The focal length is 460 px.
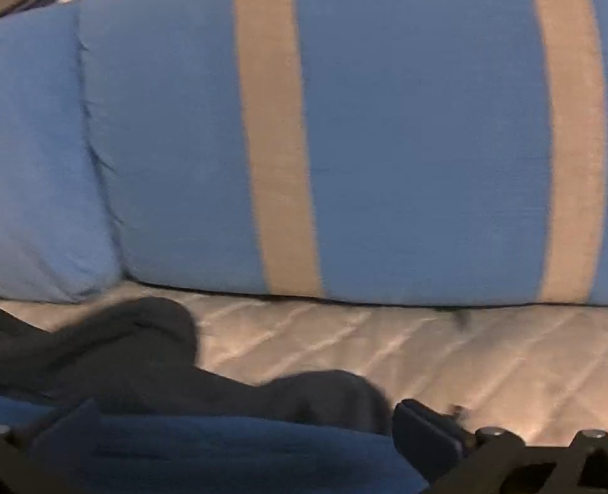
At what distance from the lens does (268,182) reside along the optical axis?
350 millimetres

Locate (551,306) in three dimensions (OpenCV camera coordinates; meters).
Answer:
(0.206, 0.044, 0.345)

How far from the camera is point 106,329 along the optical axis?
0.979 feet

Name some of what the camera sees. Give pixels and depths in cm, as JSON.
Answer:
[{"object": "dark navy garment", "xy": [125, 355], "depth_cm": 29.7}]

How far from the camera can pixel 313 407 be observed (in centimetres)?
26.1

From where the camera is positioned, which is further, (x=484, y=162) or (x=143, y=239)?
(x=143, y=239)

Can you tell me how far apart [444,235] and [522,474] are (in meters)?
0.269

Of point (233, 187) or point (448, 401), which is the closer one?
point (448, 401)

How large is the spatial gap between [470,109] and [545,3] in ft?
0.329

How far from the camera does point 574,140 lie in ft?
0.931

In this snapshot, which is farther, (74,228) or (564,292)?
(74,228)

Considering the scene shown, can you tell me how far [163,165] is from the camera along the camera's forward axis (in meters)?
0.369

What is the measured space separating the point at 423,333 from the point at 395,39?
216 mm

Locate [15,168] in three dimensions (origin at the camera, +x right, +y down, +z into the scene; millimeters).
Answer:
(-282, -84, 396)

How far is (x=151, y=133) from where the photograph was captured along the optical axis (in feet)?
1.188

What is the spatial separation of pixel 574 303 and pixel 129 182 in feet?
1.284

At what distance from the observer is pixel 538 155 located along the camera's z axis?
29.5 centimetres

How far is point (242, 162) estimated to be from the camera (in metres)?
0.350
